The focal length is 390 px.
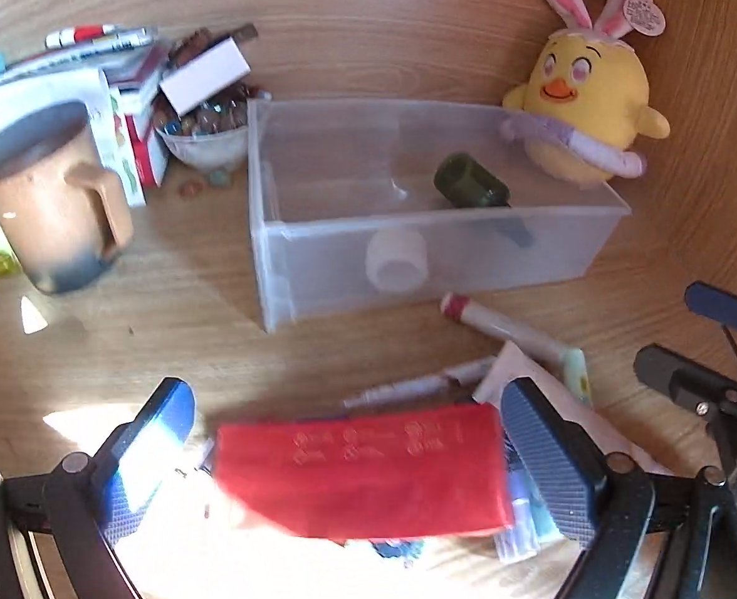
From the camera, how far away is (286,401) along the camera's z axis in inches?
7.68

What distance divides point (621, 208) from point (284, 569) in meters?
0.298

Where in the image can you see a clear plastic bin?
[286, 170]

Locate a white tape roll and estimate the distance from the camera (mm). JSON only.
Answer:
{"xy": [396, 261], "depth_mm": 207}

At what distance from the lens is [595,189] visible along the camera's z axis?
25.7cm

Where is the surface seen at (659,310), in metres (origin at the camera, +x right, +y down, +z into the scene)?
(0.260, 0.015, 0.271)

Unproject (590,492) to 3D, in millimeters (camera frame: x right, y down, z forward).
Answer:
(45, 40, 62)

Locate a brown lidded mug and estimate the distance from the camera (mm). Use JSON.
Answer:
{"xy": [48, 195], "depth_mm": 158}

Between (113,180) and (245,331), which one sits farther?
(245,331)

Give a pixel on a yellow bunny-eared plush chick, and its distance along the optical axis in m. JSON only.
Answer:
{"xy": [587, 120], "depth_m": 0.298}

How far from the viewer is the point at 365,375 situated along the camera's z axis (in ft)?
0.693

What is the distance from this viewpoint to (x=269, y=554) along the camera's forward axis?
143 millimetres

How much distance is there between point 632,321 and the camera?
0.259 meters

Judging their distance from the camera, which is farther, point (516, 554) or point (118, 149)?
point (118, 149)

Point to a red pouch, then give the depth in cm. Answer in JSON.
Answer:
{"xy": [368, 474], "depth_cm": 14.5}

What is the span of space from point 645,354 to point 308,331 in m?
0.179

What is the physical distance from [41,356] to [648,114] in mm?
533

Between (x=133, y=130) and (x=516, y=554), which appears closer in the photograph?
(x=516, y=554)

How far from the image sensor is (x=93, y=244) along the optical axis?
0.665 feet

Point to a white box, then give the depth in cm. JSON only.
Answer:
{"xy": [205, 76], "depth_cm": 25.4}

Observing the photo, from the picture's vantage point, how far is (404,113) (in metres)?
0.295

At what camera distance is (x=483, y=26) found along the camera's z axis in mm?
338

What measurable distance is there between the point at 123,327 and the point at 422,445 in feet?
0.625
